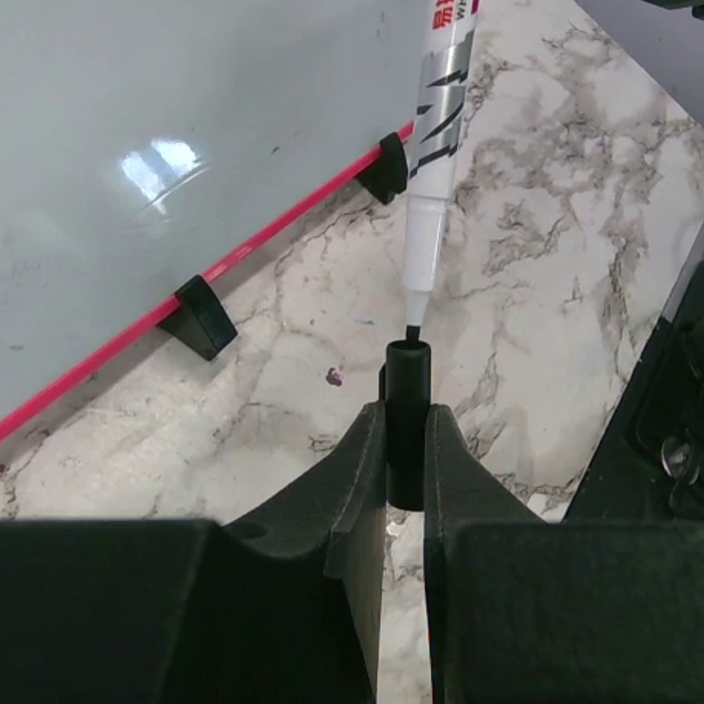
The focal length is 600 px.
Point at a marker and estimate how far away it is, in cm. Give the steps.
Position in the image: (436, 114)
Edge pixels: (411, 143), (457, 148)
Span in pixels = √((457 - 411)² + (148 - 143)²) = 46 px
Physical span ≈ 1.0 cm
Distance = focal length · physical span / span in pixels = 600 · 1.0 / 46 = 13.0 cm
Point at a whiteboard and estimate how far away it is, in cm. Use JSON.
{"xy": [135, 117], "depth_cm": 20.8}
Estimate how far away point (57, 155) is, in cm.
19.0
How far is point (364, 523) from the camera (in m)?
0.08
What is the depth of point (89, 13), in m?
0.19
